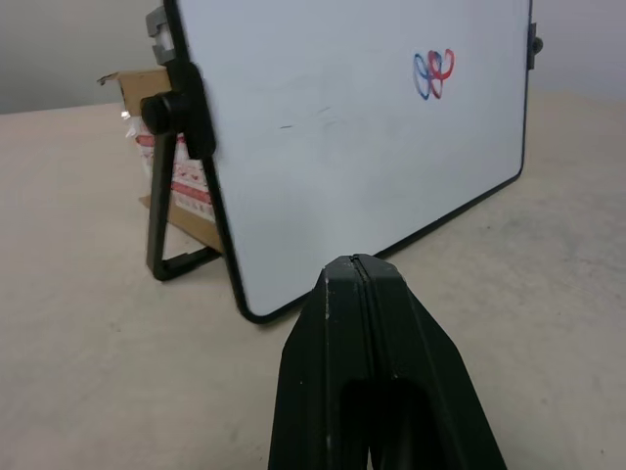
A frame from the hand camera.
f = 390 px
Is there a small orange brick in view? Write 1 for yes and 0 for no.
0
